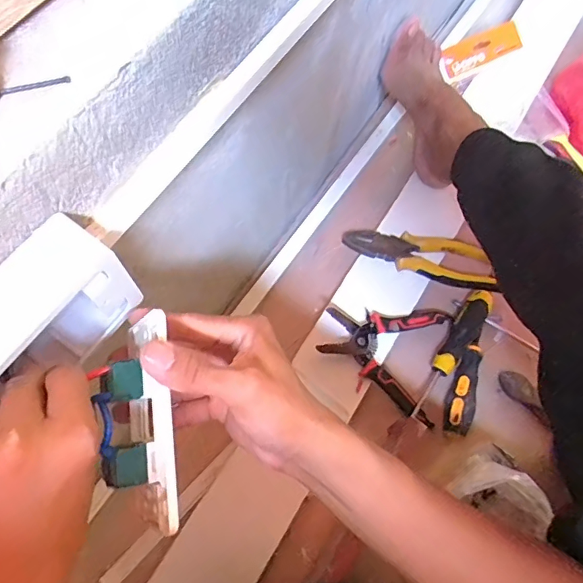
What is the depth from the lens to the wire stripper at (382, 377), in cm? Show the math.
Opposite edges: (330, 304), (441, 323)
Real span parallel to the image plane ≈ 12.9 cm
Span in pixels = √((441 - 330)² + (323 - 304)²) = 113 px
Focal length ≈ 480 px
Distance from the camera = focal length · real span / span in pixels = 480 · 12.9 / 113 = 54.8 cm
